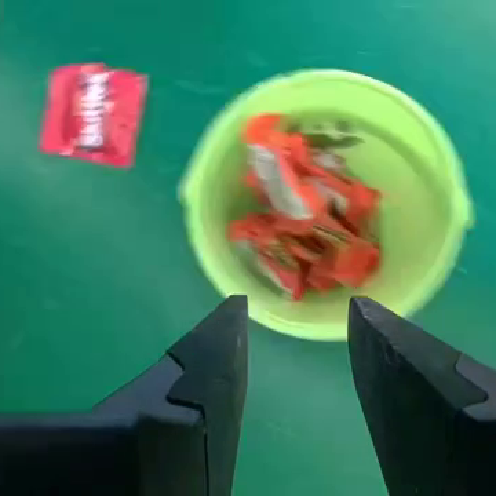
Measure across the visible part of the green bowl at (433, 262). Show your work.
Actual span ~ 15.1 cm
Opposite edges: (193, 252), (455, 153)
Span in the image = sqrt((455 - 193)**2 + (252 - 153)**2) = 280 px
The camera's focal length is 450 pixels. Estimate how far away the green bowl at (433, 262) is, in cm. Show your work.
Distance from the camera = focal length * actual span / span in the image = 450 * 15.1 / 280 = 24.3 cm
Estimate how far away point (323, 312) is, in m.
0.29
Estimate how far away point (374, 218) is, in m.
0.33
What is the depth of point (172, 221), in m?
0.36
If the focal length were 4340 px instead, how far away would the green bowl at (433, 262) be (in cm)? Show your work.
Distance from the camera = focal length * actual span / span in the image = 4340 * 15.1 / 280 = 234.1 cm
